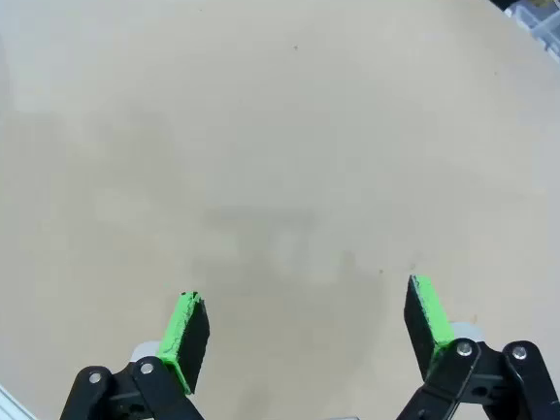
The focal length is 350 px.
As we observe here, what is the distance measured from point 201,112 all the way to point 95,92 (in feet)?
0.317

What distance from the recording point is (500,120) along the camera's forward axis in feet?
1.001

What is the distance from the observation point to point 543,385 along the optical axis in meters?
0.065

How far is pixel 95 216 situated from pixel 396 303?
0.245 m

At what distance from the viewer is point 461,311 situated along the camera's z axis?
10.65 inches

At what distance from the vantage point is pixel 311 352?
0.824 ft

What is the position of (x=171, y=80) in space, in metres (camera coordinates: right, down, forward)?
(-0.090, -0.108, 0.269)

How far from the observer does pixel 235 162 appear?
10.42 inches

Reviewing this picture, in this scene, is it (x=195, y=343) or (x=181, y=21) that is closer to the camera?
(x=195, y=343)

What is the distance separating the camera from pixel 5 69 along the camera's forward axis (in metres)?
0.250

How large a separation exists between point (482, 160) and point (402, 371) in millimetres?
205

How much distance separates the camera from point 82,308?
234mm

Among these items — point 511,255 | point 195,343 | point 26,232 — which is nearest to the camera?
point 195,343

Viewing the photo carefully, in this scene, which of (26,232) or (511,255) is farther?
(511,255)

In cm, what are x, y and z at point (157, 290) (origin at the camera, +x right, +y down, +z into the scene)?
(-9.0, 5.9, 24.4)

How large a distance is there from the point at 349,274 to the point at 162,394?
0.664 feet

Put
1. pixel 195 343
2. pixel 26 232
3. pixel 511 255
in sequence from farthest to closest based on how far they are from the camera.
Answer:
pixel 511 255, pixel 26 232, pixel 195 343

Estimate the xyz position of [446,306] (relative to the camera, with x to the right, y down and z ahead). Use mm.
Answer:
(141, 82, 268)

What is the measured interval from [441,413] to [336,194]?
0.213 metres

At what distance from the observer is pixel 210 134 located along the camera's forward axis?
266 mm

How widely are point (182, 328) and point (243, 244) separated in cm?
15.1

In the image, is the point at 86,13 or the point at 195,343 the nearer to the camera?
the point at 195,343

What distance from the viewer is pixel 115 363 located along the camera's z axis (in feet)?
0.756
